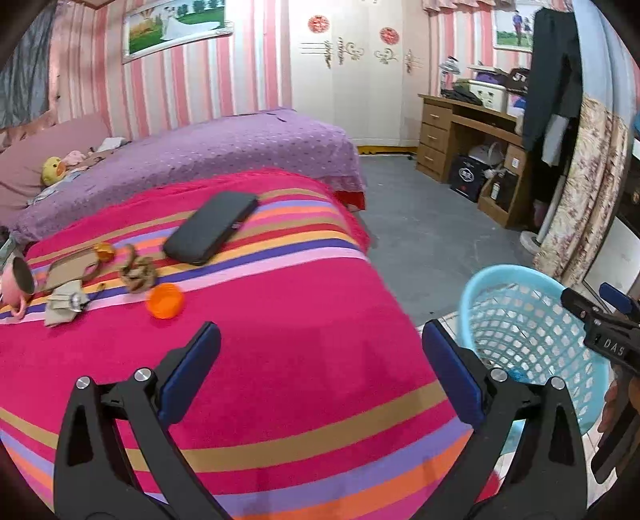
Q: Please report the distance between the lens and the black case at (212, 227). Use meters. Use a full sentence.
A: From the viewpoint of this photo, the black case at (212, 227) is 0.296m away.
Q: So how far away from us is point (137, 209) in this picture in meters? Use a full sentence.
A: Relative to the camera, point (137, 209) sits at a depth of 0.345m.
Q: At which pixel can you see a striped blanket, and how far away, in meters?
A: (304, 320), 0.203m
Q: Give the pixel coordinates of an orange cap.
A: (165, 301)
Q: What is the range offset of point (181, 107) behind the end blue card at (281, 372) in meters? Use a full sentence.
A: No end blue card in view, so I can't say.
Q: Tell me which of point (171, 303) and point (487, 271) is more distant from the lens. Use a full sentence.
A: When point (171, 303) and point (487, 271) are compared by camera distance, the farther is point (487, 271).
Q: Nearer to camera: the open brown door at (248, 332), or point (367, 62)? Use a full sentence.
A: I don't see any open brown door in this image.
